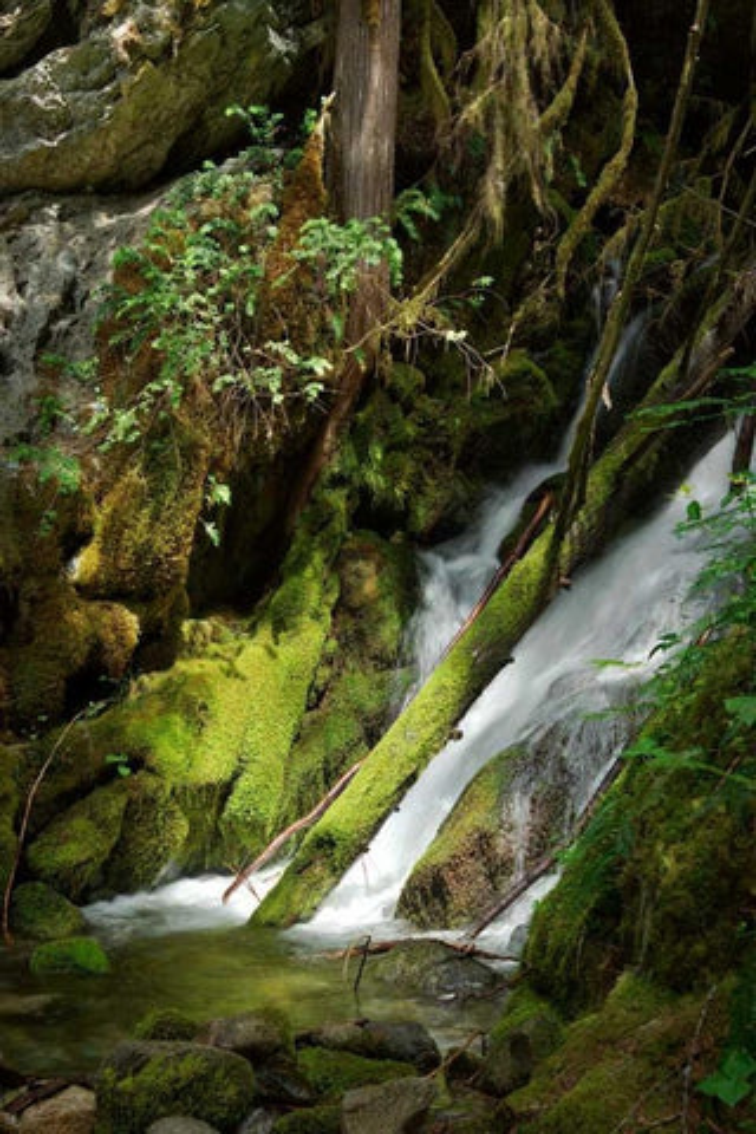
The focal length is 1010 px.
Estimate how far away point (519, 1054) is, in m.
2.629
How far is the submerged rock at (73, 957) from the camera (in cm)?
452.7
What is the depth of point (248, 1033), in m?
2.977
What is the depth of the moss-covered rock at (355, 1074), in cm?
294.7
